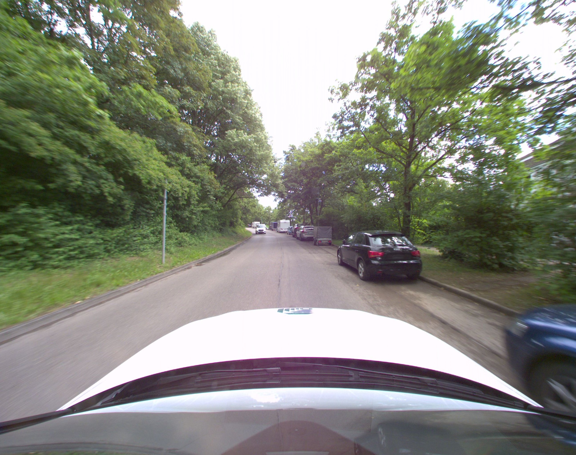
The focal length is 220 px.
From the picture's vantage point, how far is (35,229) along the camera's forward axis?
4.88 meters

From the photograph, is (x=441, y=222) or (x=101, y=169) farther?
(x=441, y=222)

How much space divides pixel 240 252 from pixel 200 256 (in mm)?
3130

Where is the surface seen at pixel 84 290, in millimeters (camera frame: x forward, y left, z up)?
(4641, 4471, -1361)

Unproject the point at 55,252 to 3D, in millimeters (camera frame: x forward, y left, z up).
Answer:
(5036, 5529, -606)

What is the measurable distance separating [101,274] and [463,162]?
11.6m

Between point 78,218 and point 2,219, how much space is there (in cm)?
128

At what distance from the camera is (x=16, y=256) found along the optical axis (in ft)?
15.2

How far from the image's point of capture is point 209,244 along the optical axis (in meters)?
14.5

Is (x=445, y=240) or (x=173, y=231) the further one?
(x=173, y=231)

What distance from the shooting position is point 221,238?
774 inches

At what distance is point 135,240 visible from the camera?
8.10m

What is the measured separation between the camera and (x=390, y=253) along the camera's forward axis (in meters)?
5.44

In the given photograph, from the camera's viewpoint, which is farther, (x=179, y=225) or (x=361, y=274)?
(x=179, y=225)

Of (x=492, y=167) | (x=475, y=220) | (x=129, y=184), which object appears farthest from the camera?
(x=129, y=184)

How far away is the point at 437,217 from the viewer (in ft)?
26.5

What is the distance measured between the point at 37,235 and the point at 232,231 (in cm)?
2184

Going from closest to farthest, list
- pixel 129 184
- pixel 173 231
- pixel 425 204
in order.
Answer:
pixel 129 184 → pixel 425 204 → pixel 173 231

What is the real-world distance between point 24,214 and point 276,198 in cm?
2903

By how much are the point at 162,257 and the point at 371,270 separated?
25.2 ft

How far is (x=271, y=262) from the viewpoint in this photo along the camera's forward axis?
946cm

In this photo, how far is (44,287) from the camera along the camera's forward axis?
4198 millimetres

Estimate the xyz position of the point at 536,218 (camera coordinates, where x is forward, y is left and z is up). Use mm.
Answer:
(3781, -4286, 137)
